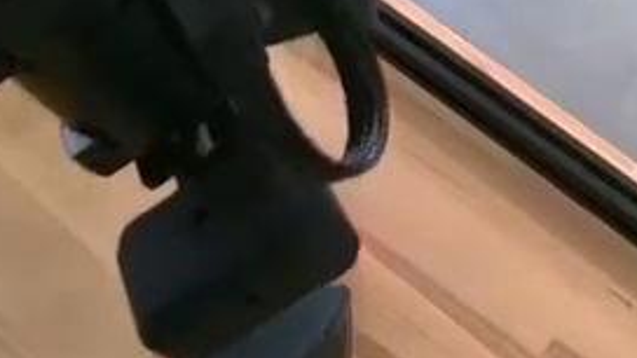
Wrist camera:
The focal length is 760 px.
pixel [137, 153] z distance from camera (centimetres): 24.2
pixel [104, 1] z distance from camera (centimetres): 20.5
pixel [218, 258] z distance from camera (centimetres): 20.7
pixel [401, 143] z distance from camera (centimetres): 41.3
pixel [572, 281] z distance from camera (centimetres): 37.1
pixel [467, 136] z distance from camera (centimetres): 41.5
